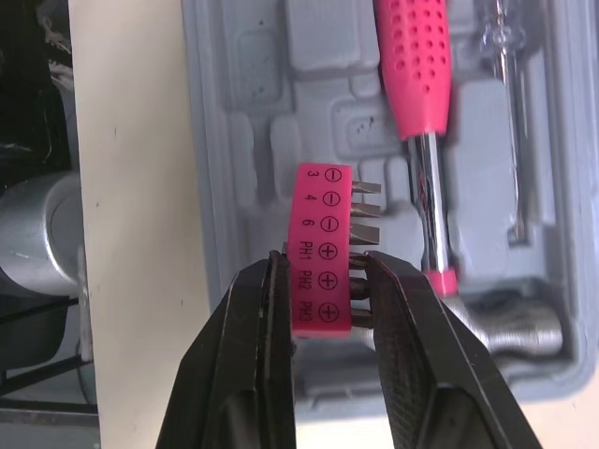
(1) Need the pink bit holder's length.
Solution: 0.048 m.
(2) Determine the physical width of the pink bit holder.
Solution: 0.017 m.
(3) In this picture, how far from the camera is the pink bit holder?
Solution: 0.099 m.
